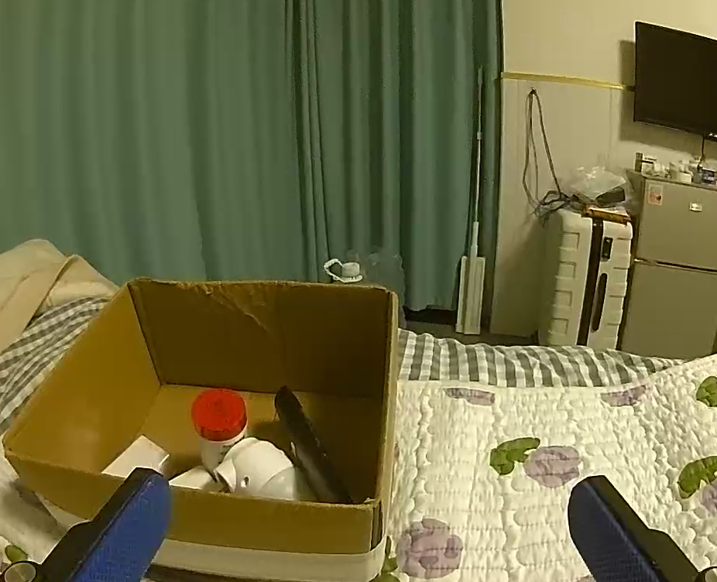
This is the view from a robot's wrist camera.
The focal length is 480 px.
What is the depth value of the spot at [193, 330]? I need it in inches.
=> 15.0in.
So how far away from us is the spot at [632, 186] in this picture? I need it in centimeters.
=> 149.7cm.
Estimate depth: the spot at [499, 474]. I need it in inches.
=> 12.7in.
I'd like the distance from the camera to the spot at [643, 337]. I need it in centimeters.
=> 154.6cm.
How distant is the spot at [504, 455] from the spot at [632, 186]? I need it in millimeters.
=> 1540mm.
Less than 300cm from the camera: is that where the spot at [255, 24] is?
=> Yes.
